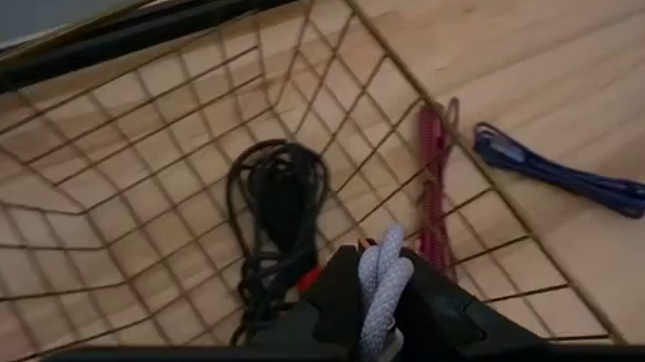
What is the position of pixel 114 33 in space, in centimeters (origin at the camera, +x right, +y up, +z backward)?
(-15.7, 11.2, -31.6)

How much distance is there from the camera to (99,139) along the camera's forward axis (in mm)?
302

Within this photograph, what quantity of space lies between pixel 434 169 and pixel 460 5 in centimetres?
17.2

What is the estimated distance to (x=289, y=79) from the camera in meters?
0.34

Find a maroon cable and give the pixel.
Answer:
(434,176)

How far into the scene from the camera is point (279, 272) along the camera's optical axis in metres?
0.26

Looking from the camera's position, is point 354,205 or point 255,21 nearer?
point 354,205

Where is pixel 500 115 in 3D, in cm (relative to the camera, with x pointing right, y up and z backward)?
(15.6, 5.7, -35.0)

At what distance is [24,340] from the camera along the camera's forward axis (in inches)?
10.14

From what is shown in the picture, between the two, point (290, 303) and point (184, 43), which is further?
point (184, 43)

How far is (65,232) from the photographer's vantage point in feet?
0.92

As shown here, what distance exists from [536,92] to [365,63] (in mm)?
160

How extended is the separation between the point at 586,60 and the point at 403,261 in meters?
0.40

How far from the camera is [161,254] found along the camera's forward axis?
283mm

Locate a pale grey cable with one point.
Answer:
(378,298)

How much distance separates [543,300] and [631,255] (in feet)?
0.31

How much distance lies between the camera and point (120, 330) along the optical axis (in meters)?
0.27

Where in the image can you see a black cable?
[275,215]

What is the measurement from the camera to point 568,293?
30.7 centimetres
